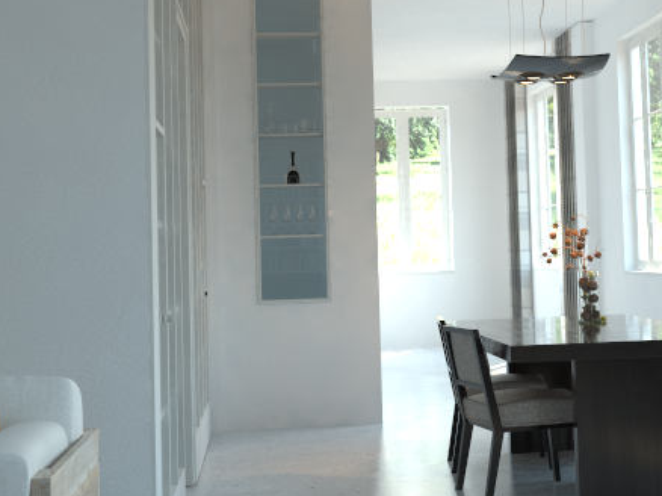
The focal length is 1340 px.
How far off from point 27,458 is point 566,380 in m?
5.08

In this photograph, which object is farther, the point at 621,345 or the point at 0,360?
the point at 621,345

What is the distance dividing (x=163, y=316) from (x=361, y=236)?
13.5 ft

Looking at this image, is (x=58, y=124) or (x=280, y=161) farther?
(x=280, y=161)

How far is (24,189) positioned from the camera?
14.5ft

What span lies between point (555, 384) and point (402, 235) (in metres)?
9.03

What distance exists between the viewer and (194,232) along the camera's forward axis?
735 cm

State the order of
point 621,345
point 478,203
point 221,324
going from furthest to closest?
point 478,203
point 221,324
point 621,345

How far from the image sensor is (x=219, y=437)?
866 cm

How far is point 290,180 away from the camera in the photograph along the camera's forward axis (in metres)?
9.02

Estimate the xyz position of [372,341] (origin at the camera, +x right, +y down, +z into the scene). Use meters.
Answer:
(0.28, 0.62, 9.04)

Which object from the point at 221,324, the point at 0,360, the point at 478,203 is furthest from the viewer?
the point at 478,203

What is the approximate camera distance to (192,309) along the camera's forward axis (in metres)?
6.90

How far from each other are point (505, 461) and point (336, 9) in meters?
3.44

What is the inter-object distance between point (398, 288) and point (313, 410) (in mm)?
7315

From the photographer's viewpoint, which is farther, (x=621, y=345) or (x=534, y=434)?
(x=534, y=434)

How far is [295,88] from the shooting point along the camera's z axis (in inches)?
355

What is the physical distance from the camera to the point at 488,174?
1631 centimetres

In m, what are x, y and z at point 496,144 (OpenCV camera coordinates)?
(2.03, -1.27, 16.33)

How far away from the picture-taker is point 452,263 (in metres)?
16.4

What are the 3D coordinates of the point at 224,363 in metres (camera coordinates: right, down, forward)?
(-0.69, 0.76, 9.00)

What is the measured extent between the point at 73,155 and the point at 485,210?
12203 mm

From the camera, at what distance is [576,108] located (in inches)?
489
